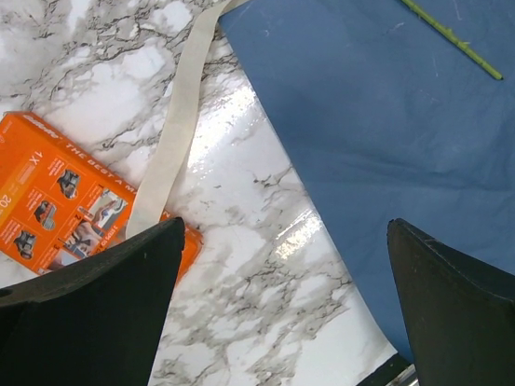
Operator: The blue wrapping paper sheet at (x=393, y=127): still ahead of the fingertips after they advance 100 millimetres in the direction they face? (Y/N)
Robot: Y.
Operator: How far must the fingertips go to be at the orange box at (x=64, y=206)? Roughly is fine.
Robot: 224 millimetres.
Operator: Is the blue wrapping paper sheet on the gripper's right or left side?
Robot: Right.
